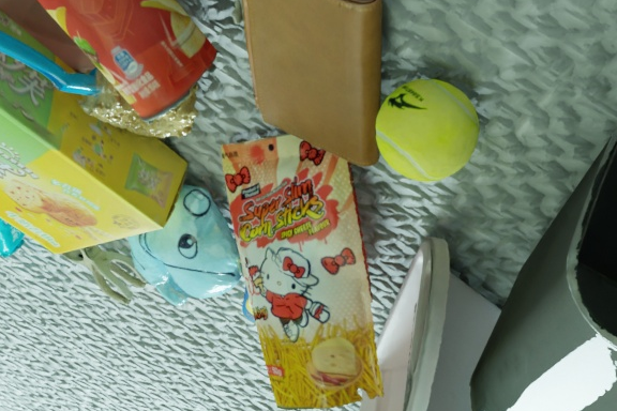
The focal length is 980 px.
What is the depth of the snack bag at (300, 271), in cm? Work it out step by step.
Opposite edges: (280, 135), (330, 407)
Physical size: about 21.1 cm
Apparent size = sqrt((330 - 280)^2 + (407 - 135)^2) = 277 px
Distance = focal length * physical size / apparent size = 980 * 21.1 / 277 = 74.6 cm
